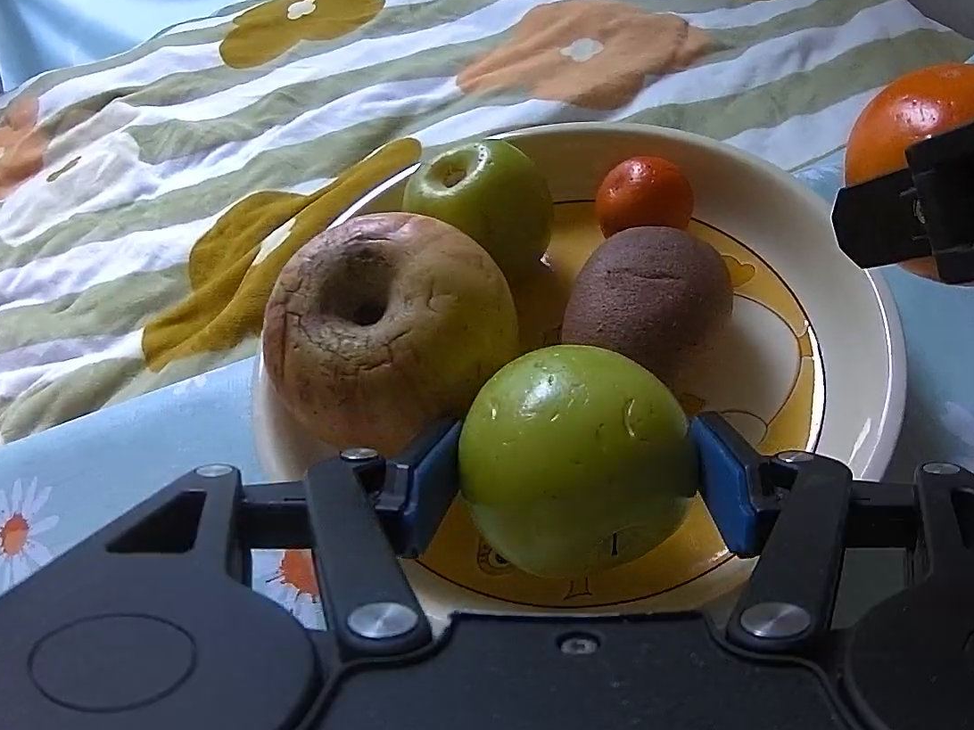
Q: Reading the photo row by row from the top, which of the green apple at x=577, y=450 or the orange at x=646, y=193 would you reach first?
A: the orange
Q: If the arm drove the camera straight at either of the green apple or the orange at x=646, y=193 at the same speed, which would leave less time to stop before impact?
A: the green apple
